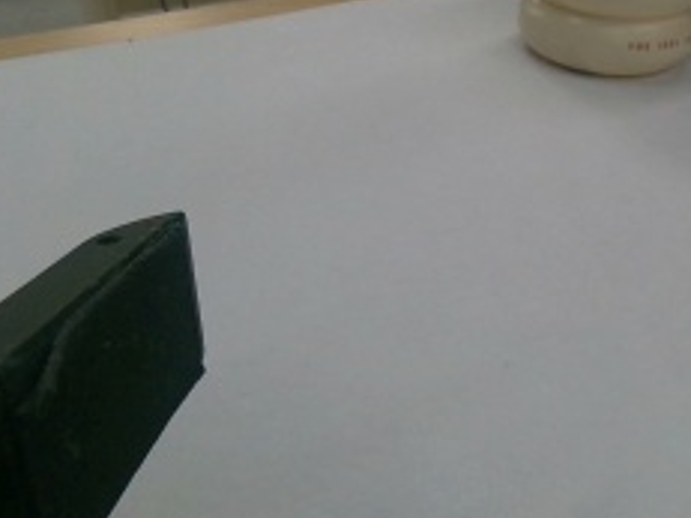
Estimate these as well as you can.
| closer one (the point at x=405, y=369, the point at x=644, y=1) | point at x=405, y=369 |
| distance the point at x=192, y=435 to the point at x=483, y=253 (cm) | 11.0 |
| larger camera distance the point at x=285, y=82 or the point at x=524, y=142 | point at x=285, y=82 |
